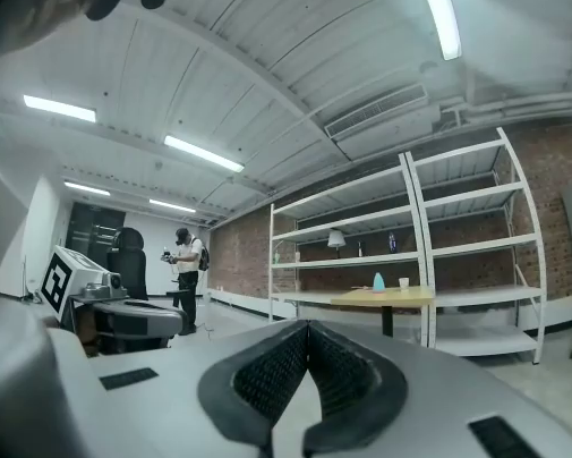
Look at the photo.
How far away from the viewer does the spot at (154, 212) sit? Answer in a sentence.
From where the picture was taken, the spot at (154, 212) is about 4.91 meters away.
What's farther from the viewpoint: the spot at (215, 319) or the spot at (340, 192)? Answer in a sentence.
Between the spot at (215, 319) and the spot at (340, 192), the object deeper in the scene is the spot at (215, 319).
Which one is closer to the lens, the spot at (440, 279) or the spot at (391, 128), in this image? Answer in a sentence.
Of the spot at (391, 128) and the spot at (440, 279), the one nearer the lens is the spot at (440, 279).
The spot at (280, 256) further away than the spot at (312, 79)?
Yes
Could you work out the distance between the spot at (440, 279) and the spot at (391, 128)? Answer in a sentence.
Measured in 3D, the distance from the spot at (440, 279) to the spot at (391, 128) is 1.84 meters.
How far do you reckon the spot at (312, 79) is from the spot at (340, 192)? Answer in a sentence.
The estimated distance from the spot at (340, 192) to the spot at (312, 79) is 1.31 meters.
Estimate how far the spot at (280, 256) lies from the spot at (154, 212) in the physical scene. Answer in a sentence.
The 3D distance between the spot at (154, 212) and the spot at (280, 256) comes to 4.56 meters.
